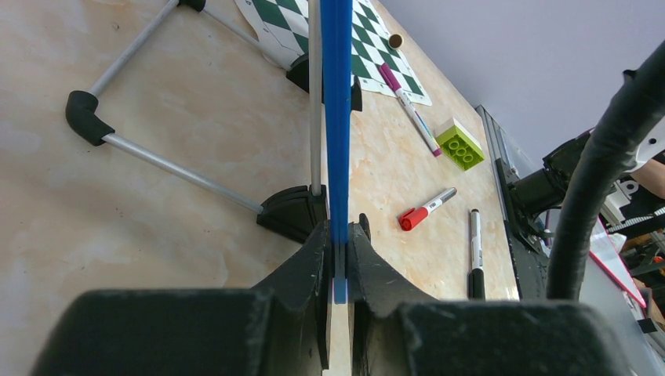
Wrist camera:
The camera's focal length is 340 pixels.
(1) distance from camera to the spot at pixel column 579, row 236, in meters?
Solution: Approx. 0.084 m.
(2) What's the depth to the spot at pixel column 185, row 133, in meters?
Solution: Approx. 0.189 m.
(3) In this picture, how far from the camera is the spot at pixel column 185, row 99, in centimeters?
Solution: Approx. 20.1 cm.
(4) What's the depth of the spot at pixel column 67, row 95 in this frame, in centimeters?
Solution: Approx. 15.4 cm.
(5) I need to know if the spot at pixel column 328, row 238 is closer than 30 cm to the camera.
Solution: Yes.
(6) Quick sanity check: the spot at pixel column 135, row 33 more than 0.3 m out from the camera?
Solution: No.
